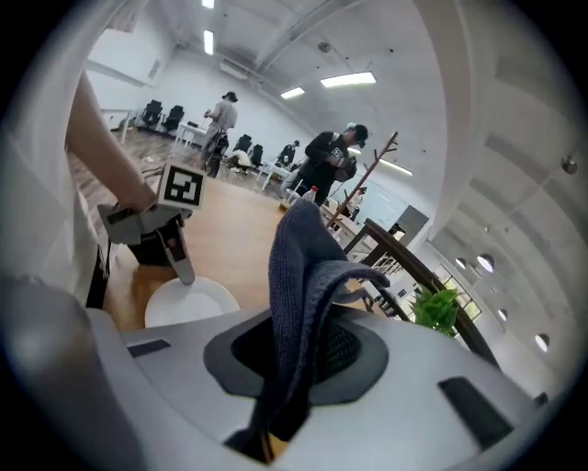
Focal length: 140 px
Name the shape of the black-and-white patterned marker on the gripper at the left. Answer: Square
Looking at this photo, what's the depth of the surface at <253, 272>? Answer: Maybe 32.2 centimeters.
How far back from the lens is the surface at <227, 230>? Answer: About 38.7 centimeters.
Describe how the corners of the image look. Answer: The corners are dark, with heavy black vignetting around a round fisheye view.
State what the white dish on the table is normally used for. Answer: It is normally used for serving or holding food.
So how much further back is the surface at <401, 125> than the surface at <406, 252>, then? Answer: 195.0 centimeters farther.
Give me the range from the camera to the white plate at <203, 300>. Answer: Roughly 20.0 centimeters.
